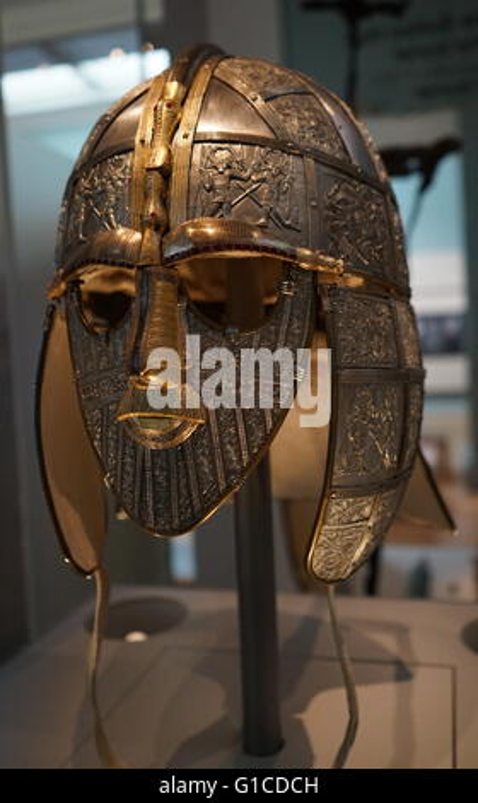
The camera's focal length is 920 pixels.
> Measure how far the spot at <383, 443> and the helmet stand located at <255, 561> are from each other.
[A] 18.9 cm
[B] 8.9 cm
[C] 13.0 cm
C
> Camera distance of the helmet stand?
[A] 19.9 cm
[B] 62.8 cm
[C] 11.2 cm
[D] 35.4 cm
B
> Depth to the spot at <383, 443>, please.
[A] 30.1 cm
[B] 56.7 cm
B
